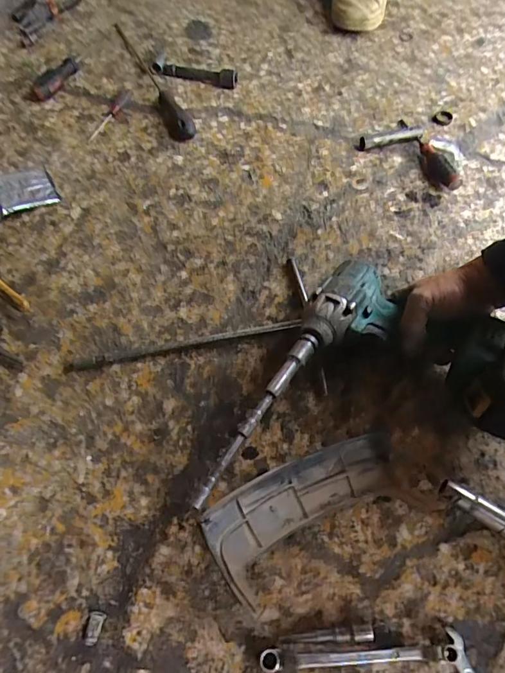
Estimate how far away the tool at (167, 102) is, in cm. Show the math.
Opposite edges: (116, 23), (180, 142)
True span across the view ≈ 22.5 cm
Apparent span = √((180 − 116)² + (142 − 23)²) = 135 px
Focal length ≈ 420 px
Distance = focal length × true span / apparent span = 420 × 22.5 / 135 = 70.0 cm
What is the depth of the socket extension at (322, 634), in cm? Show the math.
Opposite edges: (280, 639), (374, 632)
True span across the view ≈ 8.3 cm
Apparent span = √((374 − 280)² + (639 − 632)²) = 94 px
Distance = focal length × true span / apparent span = 420 × 8.3 / 94 = 37.1 cm
